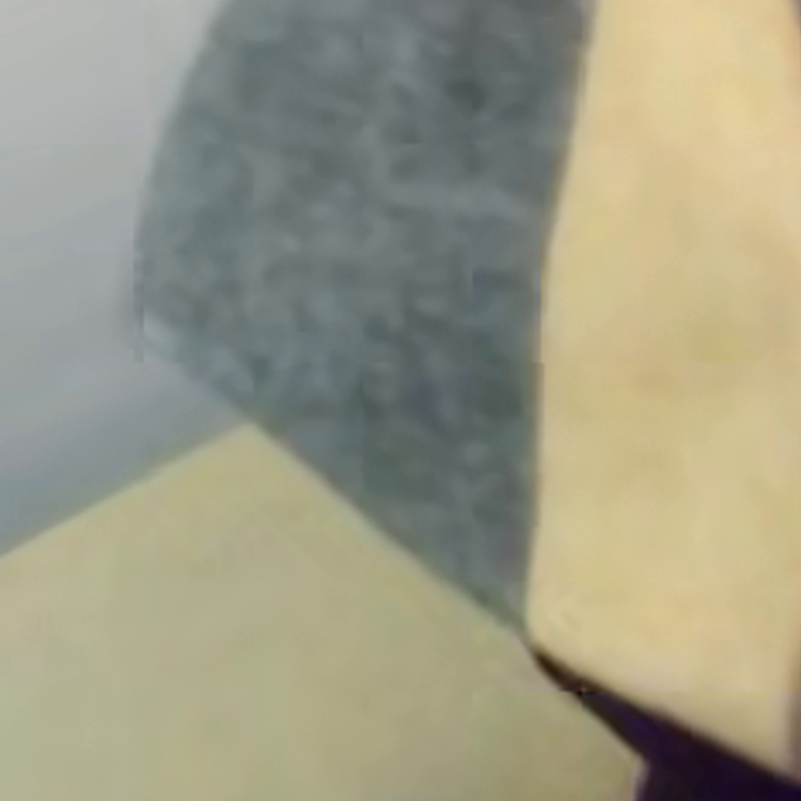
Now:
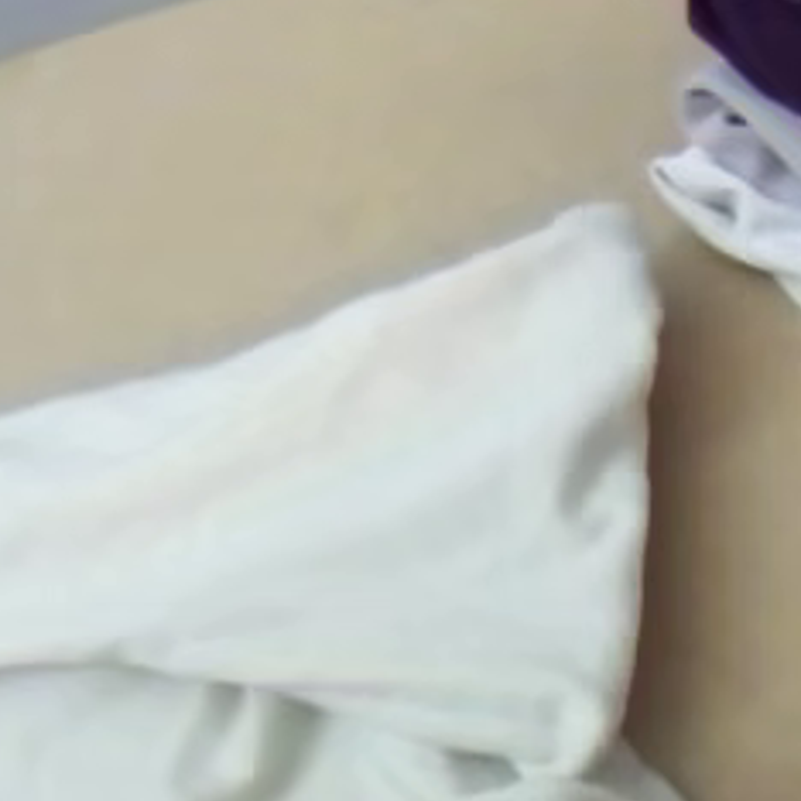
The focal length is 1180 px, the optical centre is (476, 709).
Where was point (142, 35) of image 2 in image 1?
out of view
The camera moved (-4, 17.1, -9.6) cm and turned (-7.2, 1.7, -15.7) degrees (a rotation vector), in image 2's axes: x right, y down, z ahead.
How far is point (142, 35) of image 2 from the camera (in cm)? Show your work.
In image 1: out of view, so can't triangulate
Depth ≈ 40.6 cm
